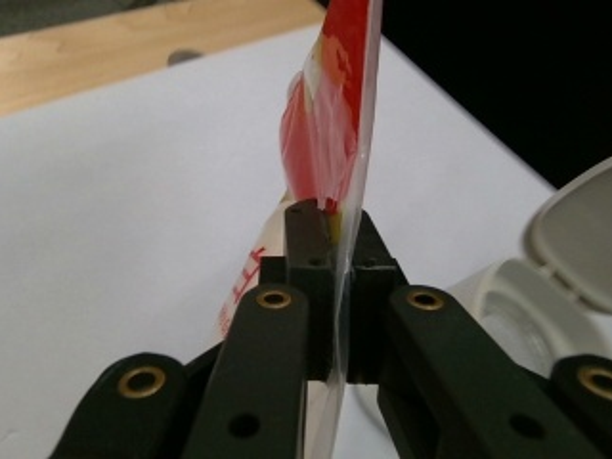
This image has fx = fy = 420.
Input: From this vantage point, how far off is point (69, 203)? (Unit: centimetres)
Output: 23.4 centimetres
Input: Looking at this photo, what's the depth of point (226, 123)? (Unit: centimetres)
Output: 32.4 centimetres
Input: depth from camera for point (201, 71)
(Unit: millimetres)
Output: 343 millimetres
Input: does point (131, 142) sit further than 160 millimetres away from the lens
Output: yes
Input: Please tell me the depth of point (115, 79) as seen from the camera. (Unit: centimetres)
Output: 32.6 centimetres
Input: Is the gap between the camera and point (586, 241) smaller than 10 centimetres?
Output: no
